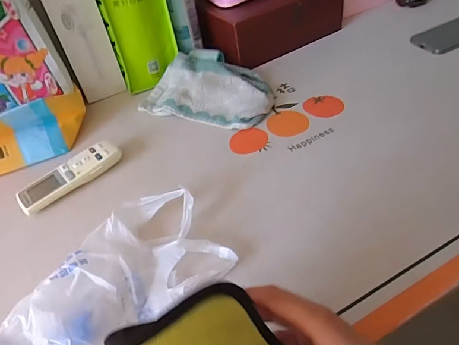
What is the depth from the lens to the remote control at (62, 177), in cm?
50.3
